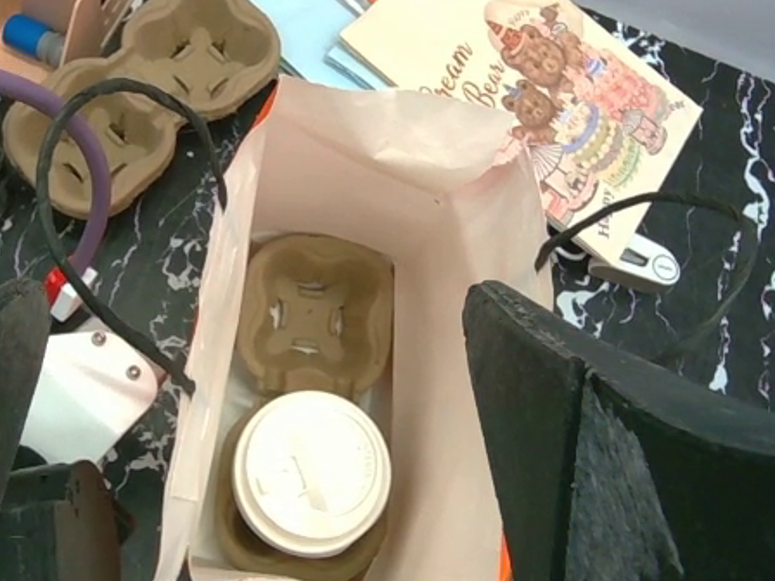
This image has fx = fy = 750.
Q1. With 7.3 inches more along my pointing direction, would I still be short of the white-lidded cup at (312, 457)? (Y/N)
A1. N

Q2. Am I to the right of the white-lidded cup at (312, 457), meaning I should slide left? (Y/N)
A2. N

